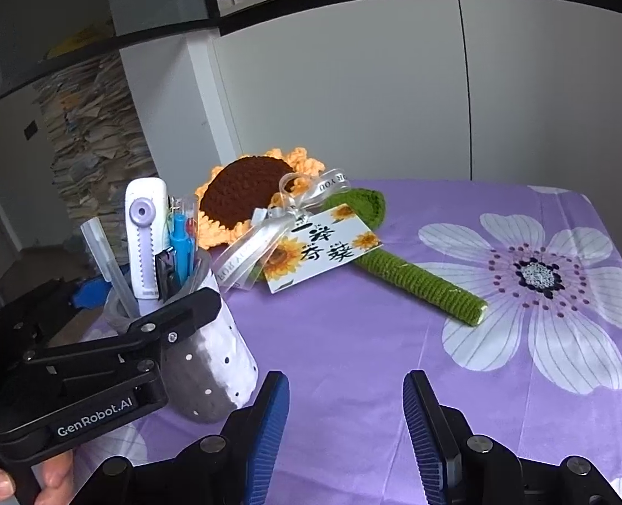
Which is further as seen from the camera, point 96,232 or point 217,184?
point 217,184

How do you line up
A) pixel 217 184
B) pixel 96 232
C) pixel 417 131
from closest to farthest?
pixel 96 232 → pixel 217 184 → pixel 417 131

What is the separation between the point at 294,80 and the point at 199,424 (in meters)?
0.661

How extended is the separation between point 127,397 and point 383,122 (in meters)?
0.667

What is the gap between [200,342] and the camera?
18.1 cm

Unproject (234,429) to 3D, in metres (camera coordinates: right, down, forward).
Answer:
(-0.022, 0.048, 0.085)

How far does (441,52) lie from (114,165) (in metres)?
1.088

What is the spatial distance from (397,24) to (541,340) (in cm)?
58.4

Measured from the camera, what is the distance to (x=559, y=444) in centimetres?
14.2

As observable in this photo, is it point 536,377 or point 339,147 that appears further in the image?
point 339,147

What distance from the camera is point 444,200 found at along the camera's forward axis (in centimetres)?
41.7

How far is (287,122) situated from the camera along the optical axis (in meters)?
0.728

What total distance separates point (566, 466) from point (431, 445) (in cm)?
3.6

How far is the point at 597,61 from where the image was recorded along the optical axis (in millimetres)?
388

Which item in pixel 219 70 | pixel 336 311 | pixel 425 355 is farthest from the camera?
pixel 219 70

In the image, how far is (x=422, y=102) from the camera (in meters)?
0.596

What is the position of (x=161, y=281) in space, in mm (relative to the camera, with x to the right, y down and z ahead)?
(-78, 13, 166)

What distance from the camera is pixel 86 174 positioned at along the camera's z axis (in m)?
1.164

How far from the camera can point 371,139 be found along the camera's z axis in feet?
2.240

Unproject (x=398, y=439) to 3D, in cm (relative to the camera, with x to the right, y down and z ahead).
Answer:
(5.2, 11.4, 18.3)

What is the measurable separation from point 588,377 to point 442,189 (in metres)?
0.322

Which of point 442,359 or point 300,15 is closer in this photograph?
point 442,359

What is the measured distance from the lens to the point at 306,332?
0.280 meters
